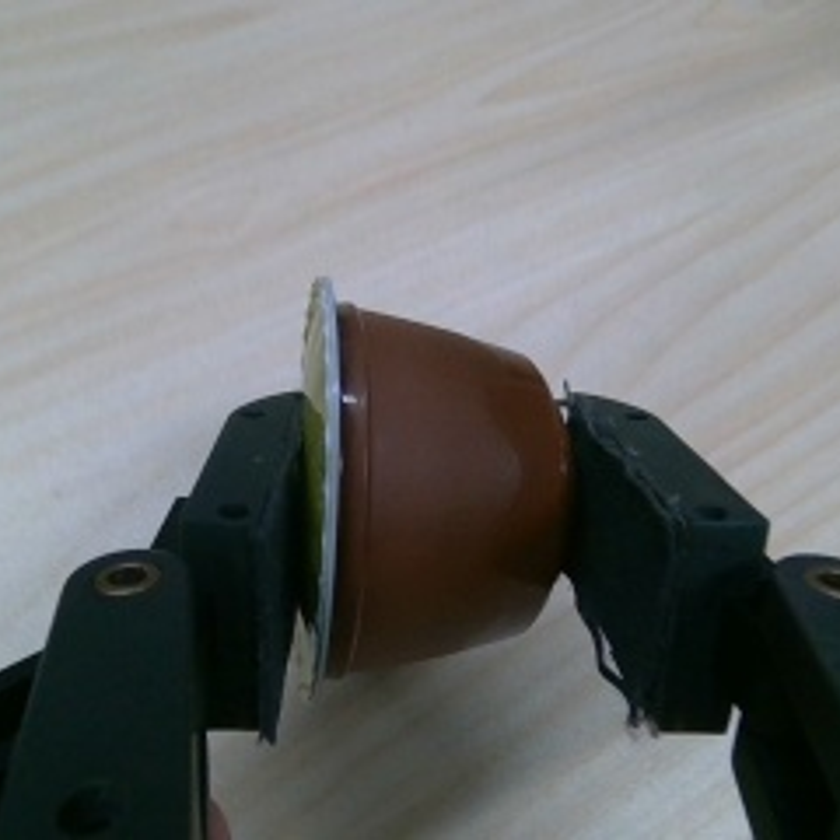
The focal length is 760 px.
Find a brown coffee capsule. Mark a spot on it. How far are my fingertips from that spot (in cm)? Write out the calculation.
Where the fingertips would meet: at (436, 470), depth ≈ 11.4 cm
Brown coffee capsule: at (442, 509), depth ≈ 8.6 cm
Forward = object depth - fingertip depth = 8.6 - 11.4 = -2.8 cm
Right of the fingertips ≈ -0.2 cm
Down from the fingertips ≈ 0.3 cm
Straight-line distance = √(forward² + right² + down²) = √((-2.8)² + (-0.2)² + 0.3²) = 2.8 cm
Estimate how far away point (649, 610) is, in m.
0.077
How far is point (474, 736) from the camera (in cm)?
12.5
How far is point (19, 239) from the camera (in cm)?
16.6
